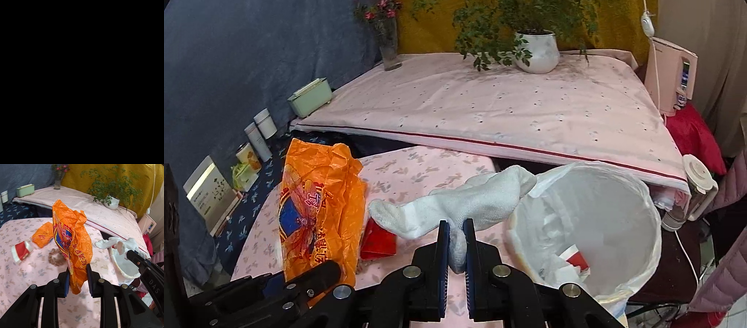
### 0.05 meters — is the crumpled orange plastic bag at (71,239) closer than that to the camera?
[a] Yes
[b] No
[b] No

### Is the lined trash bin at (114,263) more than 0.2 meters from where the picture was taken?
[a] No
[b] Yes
[b] Yes

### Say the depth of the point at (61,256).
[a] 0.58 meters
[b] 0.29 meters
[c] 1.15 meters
[b] 0.29 meters

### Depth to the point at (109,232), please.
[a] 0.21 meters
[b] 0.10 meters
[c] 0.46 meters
[c] 0.46 meters

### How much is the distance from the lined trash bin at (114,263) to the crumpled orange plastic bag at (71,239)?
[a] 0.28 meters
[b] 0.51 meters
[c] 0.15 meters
[a] 0.28 meters

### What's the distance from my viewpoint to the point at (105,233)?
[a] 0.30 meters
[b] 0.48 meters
[b] 0.48 meters

